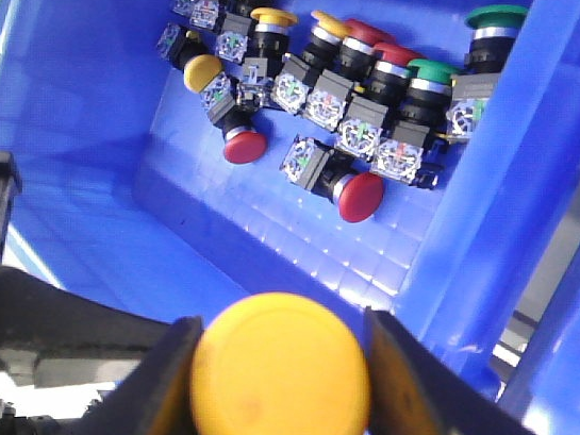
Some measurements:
Question: depth of pixel (x=172, y=42)
Options: 347 mm | 497 mm | 168 mm | 242 mm
Answer: 497 mm

Question: Guess how far pixel (x=171, y=103) is from the lens.
Options: 1026 mm | 541 mm
Answer: 541 mm

Question: Which is closer to where the photo was taken from, pixel (x=259, y=32) or the yellow button @ (x=279, y=375)?
Options: the yellow button @ (x=279, y=375) | pixel (x=259, y=32)
Answer: the yellow button @ (x=279, y=375)

Question: Please give distance of pixel (x=172, y=42) from the yellow button @ (x=279, y=375).
Options: 219 mm | 456 mm
Answer: 456 mm

Question: Give me the range from the camera to pixel (x=297, y=111).
Options: 91 mm | 823 mm | 190 mm | 396 mm
Answer: 396 mm

Question: Is pixel (x=544, y=94) located more distant from the camera compared to pixel (x=114, y=173)?
Options: Yes | No
Answer: No

Question: For this image, determine the depth of pixel (x=497, y=197).
Options: 178 mm | 94 mm
Answer: 178 mm

